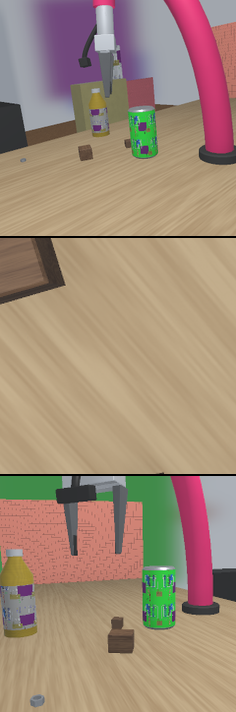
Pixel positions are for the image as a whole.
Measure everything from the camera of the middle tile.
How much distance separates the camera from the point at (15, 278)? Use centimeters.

roughly 21.1 cm

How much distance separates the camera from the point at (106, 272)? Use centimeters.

roughly 23.5 cm

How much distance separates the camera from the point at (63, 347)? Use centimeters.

roughly 24.2 cm

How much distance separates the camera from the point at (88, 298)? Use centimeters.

roughly 23.7 cm

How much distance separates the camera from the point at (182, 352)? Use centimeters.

roughly 23.3 cm

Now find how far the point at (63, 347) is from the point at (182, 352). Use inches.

roughly 2.3 in

